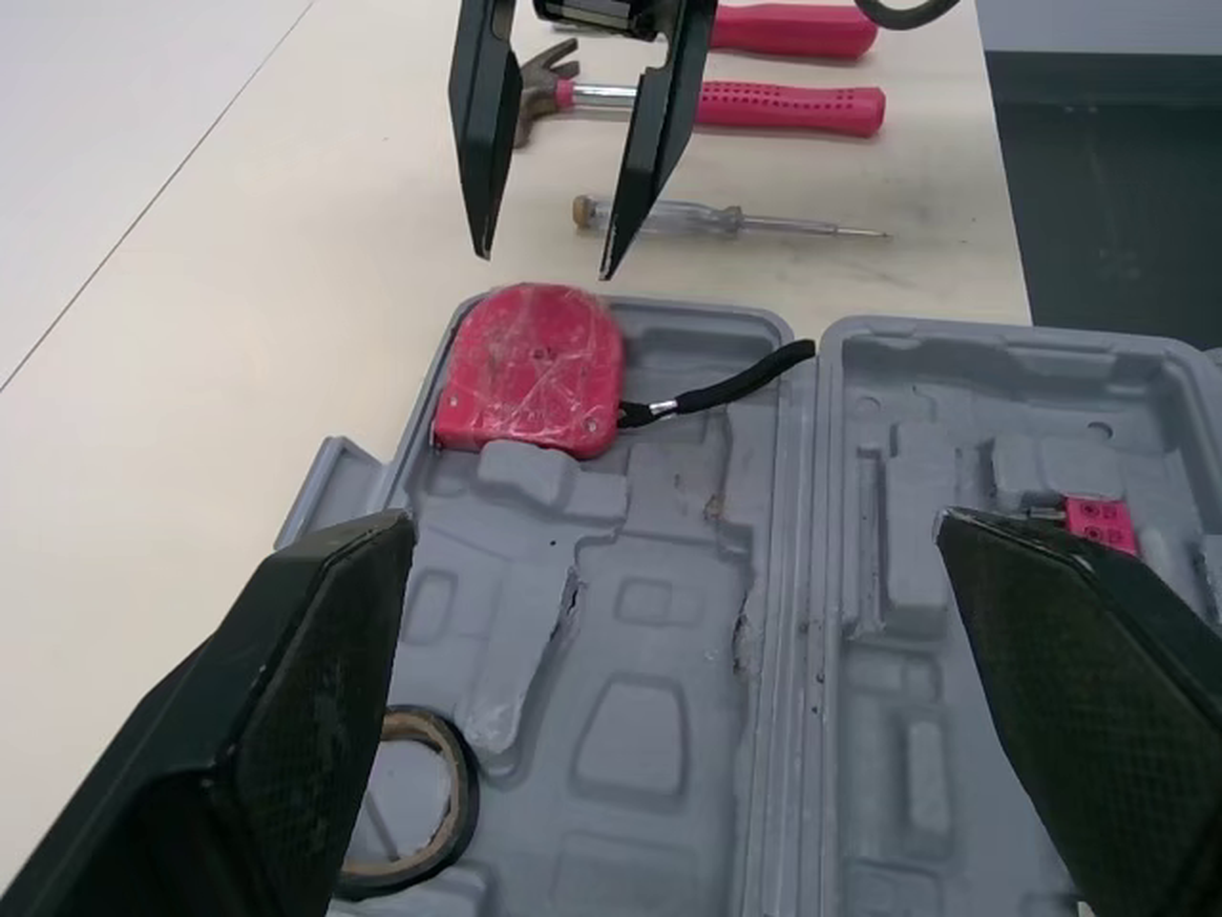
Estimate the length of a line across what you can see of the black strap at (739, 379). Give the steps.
Physical size ~ 6.6 cm
Edge pixels: (619, 422), (813, 354)
Size in the image = sqrt((813 - 619)**2 + (422 - 354)**2) = 206 px
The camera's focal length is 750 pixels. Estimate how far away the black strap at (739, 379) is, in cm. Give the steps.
Depth = focal length * physical size / size in the image = 750 * 6.6 / 206 = 24.0 cm
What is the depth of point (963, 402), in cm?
24.8
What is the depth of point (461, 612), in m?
0.217
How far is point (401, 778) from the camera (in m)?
0.188
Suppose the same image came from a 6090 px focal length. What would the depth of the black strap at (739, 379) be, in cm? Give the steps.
Depth = focal length * physical size / size in the image = 6090 * 6.6 / 206 = 195.1 cm
